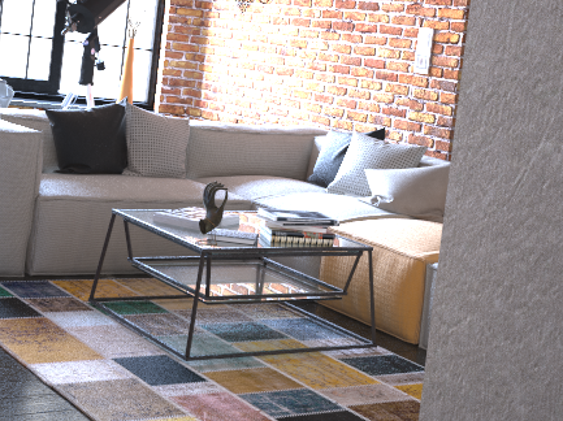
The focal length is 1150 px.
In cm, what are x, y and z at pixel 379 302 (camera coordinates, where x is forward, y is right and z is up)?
(483, 41, -38)

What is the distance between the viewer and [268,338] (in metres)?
4.55

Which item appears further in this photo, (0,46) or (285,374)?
(0,46)

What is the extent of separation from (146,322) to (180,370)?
2.04ft

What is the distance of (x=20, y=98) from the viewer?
855cm

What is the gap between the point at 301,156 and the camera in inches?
263

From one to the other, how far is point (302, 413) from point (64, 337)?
3.43ft

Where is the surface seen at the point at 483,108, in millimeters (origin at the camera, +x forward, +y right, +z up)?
(811, 143, 72)

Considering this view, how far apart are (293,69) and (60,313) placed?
11.0 feet

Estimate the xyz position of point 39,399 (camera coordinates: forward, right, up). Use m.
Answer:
(3.60, -0.73, -0.57)

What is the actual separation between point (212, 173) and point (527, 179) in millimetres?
5639

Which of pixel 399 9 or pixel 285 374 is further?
pixel 399 9

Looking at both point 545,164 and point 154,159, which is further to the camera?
point 154,159

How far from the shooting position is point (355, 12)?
22.8ft

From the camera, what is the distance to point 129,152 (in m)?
5.89

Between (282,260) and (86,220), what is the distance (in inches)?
36.3

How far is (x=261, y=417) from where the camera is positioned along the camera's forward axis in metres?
3.62

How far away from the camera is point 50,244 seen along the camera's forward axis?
519cm

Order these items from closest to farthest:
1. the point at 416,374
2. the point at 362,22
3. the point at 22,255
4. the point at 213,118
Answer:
the point at 416,374
the point at 22,255
the point at 362,22
the point at 213,118

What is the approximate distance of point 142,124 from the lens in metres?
5.89

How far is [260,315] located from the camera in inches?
194

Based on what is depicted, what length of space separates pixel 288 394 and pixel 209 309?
43.4 inches

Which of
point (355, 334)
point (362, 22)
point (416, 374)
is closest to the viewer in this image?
point (416, 374)
